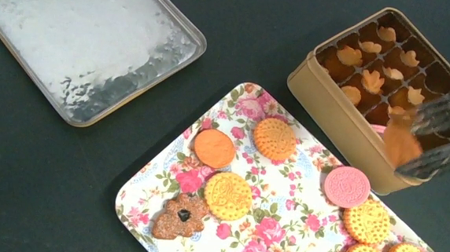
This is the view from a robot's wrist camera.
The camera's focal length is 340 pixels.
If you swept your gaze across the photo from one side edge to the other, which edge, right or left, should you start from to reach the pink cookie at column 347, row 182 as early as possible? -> Right
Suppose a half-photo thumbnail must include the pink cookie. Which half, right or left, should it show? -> Right
